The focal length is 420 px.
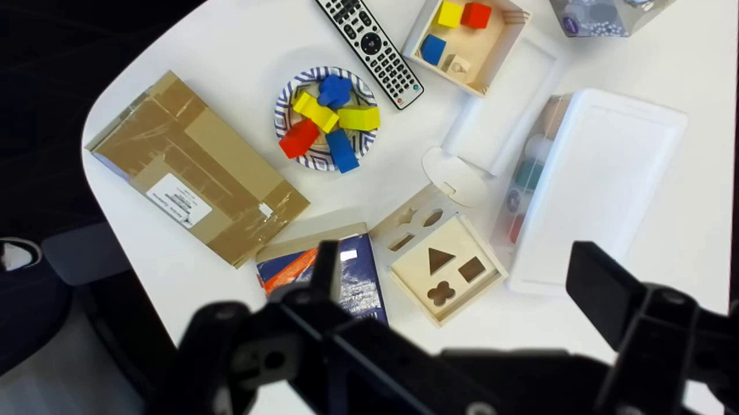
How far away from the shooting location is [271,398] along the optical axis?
839 millimetres

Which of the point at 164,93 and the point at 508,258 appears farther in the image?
the point at 508,258

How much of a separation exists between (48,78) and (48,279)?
67.1 centimetres

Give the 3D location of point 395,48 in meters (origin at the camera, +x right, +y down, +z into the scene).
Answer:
(0.032, -0.231, 0.611)

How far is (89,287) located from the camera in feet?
3.55

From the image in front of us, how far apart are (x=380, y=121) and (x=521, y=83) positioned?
0.771 ft

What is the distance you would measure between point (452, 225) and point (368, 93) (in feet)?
0.74

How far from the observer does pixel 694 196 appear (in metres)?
0.85

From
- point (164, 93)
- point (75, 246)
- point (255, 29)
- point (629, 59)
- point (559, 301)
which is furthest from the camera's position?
point (559, 301)

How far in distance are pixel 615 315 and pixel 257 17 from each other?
582mm

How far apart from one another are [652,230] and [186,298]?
2.952ft

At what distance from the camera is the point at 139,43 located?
48.78 inches

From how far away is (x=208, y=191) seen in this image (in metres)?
0.60

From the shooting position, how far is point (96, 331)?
109.2 centimetres

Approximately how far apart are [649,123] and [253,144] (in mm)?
593

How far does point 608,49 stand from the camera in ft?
2.27

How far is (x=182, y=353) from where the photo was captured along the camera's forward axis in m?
0.09

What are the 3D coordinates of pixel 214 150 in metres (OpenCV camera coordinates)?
(-0.214, -0.077, 0.573)

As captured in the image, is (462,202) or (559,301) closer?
(462,202)

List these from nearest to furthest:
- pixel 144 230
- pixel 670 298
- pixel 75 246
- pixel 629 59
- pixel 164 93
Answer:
1. pixel 670 298
2. pixel 164 93
3. pixel 144 230
4. pixel 629 59
5. pixel 75 246

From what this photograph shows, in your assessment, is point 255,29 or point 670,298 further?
point 255,29

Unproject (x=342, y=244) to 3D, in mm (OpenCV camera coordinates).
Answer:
(-50, 60, 692)

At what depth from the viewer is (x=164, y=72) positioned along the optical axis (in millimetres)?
583
